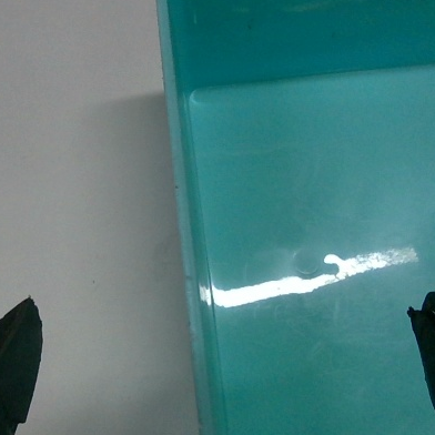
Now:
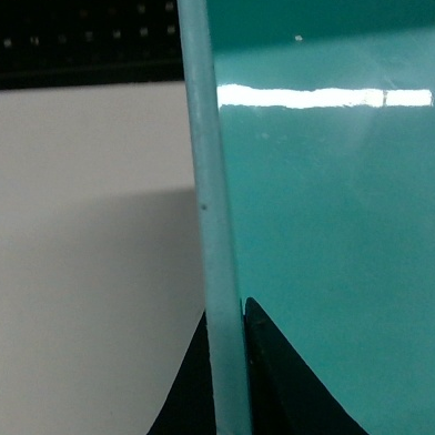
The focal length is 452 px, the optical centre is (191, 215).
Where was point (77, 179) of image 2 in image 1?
[19, 38]
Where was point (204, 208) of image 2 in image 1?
moved
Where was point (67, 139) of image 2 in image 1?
out of view
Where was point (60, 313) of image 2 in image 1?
[18, 181]
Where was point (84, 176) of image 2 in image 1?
[27, 34]
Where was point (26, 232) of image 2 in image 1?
out of view
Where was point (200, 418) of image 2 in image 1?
on the gripper
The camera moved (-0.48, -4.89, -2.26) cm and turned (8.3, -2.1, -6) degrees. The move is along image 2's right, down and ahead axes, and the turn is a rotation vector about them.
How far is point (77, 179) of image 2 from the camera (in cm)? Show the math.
In image 1: (19, 38)
Lens distortion: small
Corrected for the turn = (19, 38) rotated by (-8.3, 2.1, 6) degrees = (60, 97)
Disparity in y = 97 - 179 = -82 px
Pixels from centre = 97 - 215 = -118 px
Depth = (focal length * move down - pixels from centre * move ahead) / disparity = (452 * (-4.89) - (-118) * (-2.26)) / (-82) = (-2210.28 - 266.68) / (-82) = -2476.96 / (-82) = 30.2 cm
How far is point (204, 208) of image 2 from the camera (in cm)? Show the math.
In image 1: it moved, so can't triangulate
Estimated depth ≈ 7.4 cm
